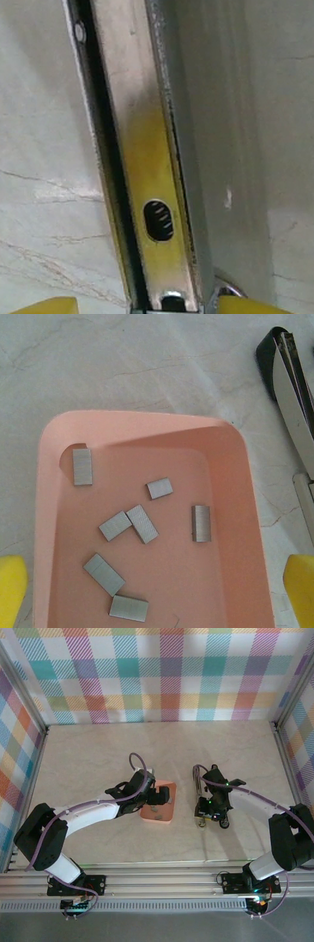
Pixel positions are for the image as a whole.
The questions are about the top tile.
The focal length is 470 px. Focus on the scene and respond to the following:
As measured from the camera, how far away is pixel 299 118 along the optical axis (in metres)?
0.10

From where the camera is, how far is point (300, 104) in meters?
0.10

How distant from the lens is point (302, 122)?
0.339 feet

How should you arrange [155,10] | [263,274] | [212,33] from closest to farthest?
[155,10] < [212,33] < [263,274]

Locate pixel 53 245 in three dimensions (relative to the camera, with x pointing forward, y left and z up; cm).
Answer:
(13.7, 3.0, -2.6)

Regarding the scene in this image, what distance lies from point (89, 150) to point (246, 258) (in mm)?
48

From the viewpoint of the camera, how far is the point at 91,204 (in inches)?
5.00

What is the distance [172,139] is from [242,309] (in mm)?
32

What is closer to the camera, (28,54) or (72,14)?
(72,14)

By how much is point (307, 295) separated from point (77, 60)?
0.278ft

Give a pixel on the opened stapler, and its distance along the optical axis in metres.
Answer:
[149,95], 0.077 metres

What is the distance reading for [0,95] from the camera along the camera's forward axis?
0.394ft

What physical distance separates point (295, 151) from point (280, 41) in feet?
0.08

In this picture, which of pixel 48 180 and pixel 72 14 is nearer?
pixel 72 14

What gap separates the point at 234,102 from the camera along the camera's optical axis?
0.343 feet

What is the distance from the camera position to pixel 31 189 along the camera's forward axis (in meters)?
0.13

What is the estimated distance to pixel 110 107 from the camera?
0.08 m

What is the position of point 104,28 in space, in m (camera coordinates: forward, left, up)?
(0.075, 0.008, 0.021)
